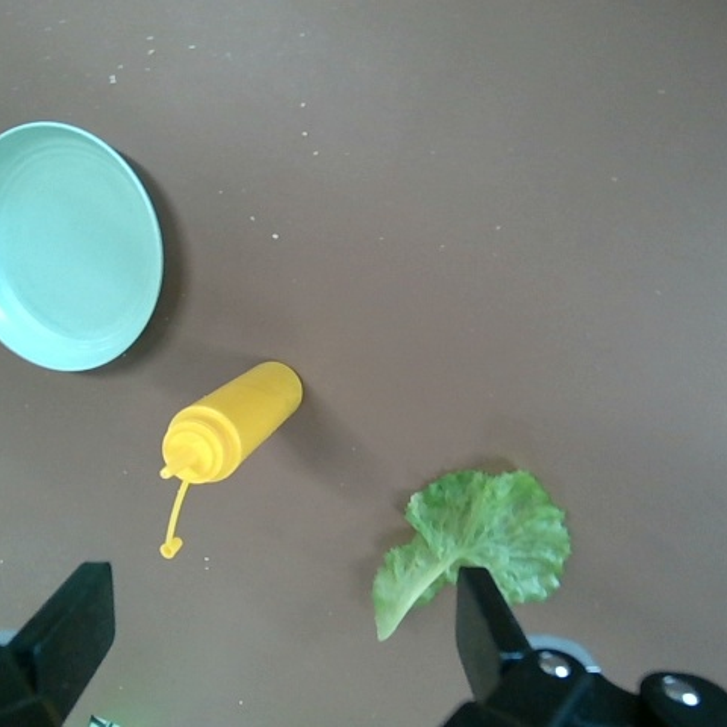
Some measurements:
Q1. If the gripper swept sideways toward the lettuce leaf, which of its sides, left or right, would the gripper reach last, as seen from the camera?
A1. right

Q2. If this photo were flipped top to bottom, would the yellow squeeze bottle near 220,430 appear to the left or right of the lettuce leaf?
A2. left

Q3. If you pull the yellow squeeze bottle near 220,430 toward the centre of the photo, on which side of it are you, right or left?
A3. right

